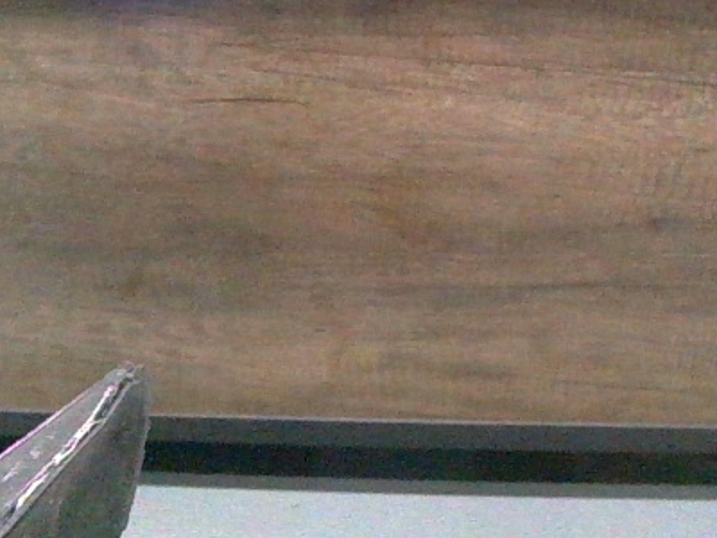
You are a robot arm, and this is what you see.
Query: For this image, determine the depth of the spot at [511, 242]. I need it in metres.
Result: 0.495
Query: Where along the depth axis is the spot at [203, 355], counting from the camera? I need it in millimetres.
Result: 577
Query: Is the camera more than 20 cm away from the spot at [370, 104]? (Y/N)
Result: Y
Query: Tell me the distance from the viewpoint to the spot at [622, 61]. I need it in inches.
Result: 16.5
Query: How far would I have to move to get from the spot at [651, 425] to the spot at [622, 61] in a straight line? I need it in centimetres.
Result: 31.5
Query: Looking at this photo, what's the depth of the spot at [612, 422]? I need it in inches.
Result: 23.2
